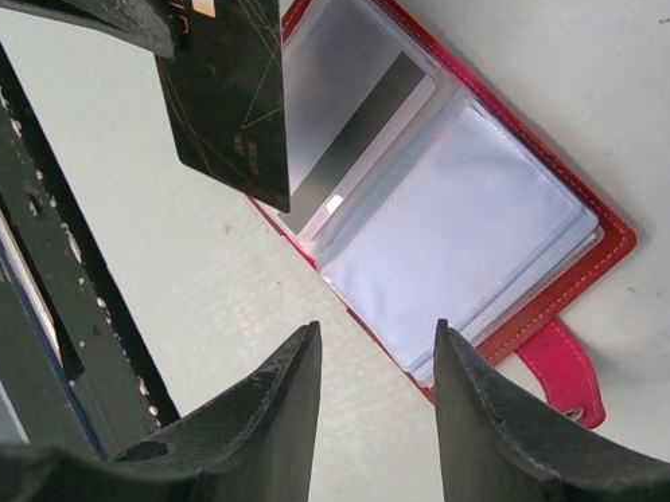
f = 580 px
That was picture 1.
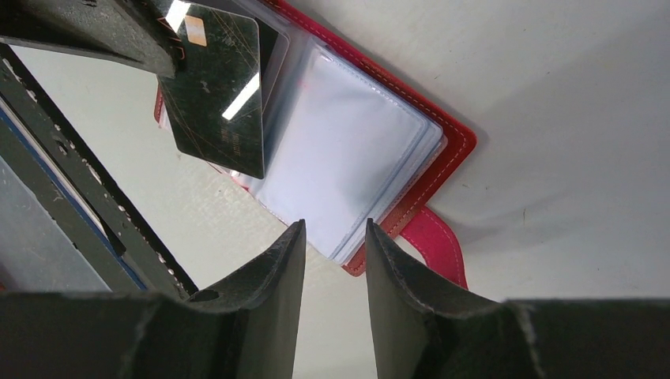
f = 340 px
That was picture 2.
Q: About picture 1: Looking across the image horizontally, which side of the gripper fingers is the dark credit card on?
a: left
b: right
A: a: left
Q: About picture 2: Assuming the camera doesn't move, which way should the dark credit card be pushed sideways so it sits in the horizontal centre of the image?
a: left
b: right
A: b: right
